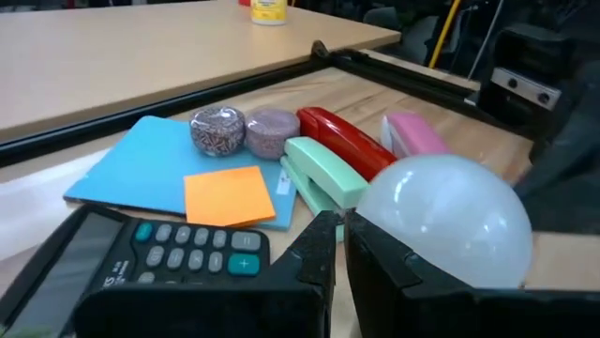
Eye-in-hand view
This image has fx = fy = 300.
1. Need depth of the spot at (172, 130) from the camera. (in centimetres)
approx. 37 centimetres
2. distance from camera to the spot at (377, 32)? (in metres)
approx. 0.93 metres
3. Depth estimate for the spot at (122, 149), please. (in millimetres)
approx. 333 millimetres
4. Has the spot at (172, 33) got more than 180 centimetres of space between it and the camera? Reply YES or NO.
NO
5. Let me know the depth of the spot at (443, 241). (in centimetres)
approx. 10 centimetres
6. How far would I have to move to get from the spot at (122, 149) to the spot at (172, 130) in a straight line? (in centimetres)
approx. 6 centimetres
